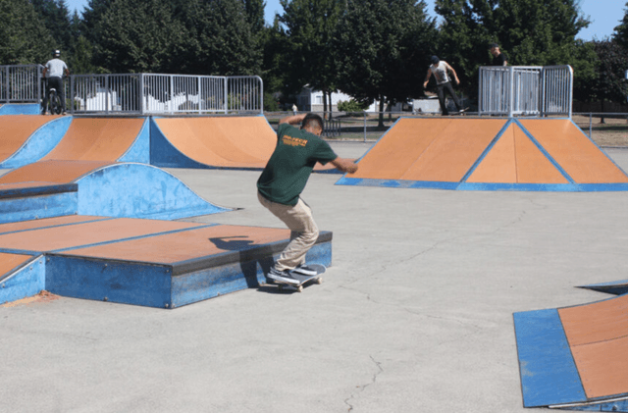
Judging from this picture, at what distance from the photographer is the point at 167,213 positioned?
11.1 meters

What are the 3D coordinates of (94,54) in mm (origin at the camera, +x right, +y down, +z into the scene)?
(-18993, -13172, 62719)

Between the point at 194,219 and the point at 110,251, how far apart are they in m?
4.61

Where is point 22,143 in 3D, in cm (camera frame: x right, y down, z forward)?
(-812, -175, 2016)

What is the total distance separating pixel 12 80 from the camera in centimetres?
2531

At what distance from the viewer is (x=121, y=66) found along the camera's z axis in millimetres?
62312

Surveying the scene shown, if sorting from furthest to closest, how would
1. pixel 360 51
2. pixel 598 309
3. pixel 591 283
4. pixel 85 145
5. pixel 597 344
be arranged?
pixel 360 51 → pixel 85 145 → pixel 591 283 → pixel 598 309 → pixel 597 344

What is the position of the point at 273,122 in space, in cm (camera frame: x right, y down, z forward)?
(-314, -651, 5584)

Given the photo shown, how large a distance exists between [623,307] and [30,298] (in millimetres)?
4757

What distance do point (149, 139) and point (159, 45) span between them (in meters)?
42.9

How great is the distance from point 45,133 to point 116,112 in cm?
260

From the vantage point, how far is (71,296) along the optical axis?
634 centimetres

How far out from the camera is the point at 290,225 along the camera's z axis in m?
6.48

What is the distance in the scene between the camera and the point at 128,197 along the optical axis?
10594mm

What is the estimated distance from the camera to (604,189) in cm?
1498

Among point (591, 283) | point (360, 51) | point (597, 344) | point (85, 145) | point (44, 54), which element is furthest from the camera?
point (44, 54)

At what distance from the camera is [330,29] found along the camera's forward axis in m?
58.3

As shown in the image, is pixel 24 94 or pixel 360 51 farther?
pixel 360 51

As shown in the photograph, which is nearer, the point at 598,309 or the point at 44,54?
the point at 598,309

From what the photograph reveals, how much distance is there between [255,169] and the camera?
762 inches

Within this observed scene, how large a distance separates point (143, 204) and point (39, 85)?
15.6 metres

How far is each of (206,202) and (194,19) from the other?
49220mm
